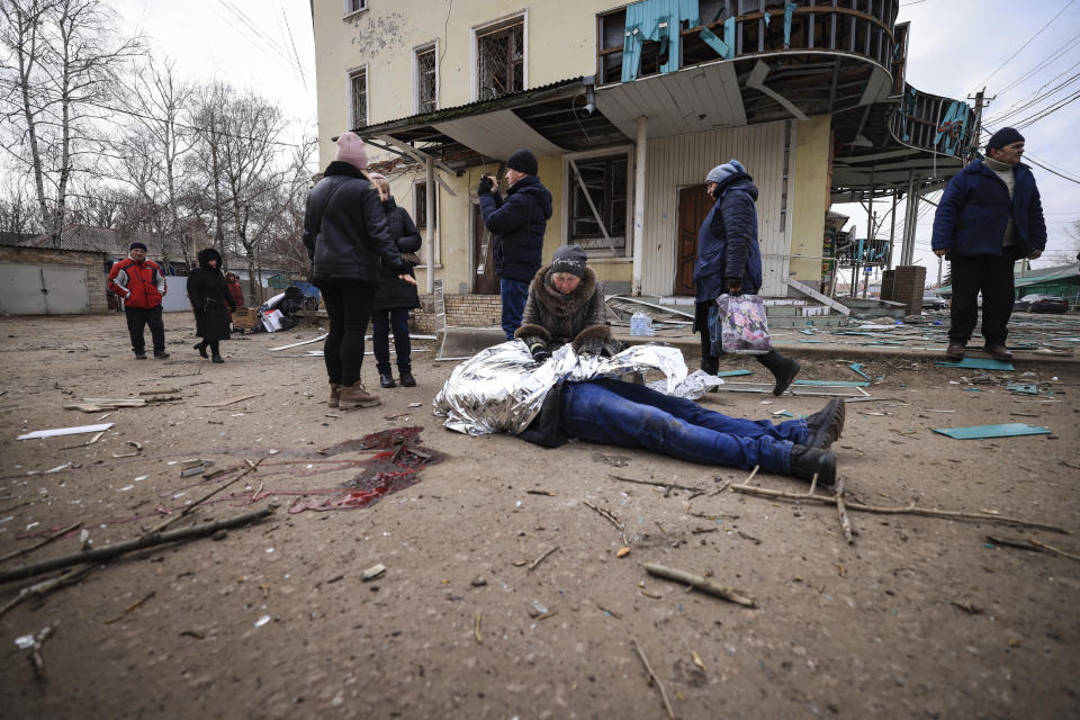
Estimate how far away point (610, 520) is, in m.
1.625
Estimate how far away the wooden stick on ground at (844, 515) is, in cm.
155.7
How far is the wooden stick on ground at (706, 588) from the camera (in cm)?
124.3
